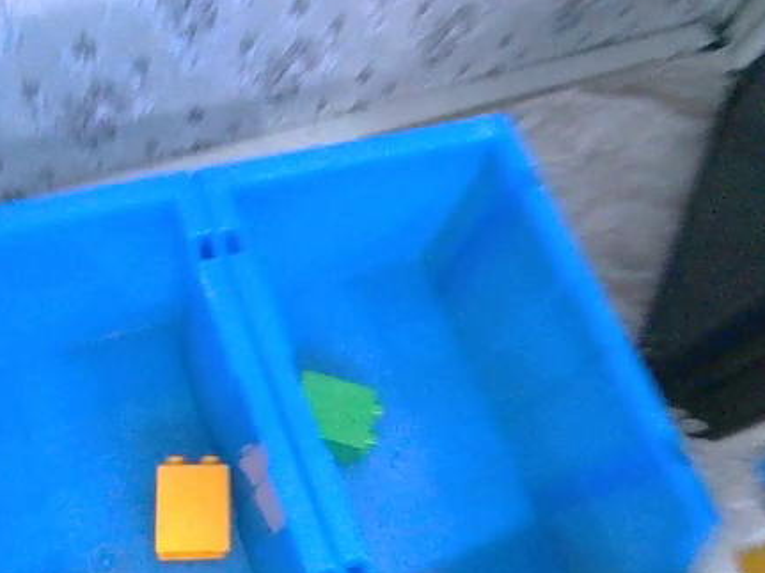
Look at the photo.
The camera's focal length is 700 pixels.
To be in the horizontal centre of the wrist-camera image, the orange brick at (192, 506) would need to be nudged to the right.
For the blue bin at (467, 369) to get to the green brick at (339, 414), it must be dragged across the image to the left.
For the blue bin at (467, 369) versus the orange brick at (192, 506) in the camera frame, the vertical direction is up.
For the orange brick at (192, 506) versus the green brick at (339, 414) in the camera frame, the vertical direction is down.
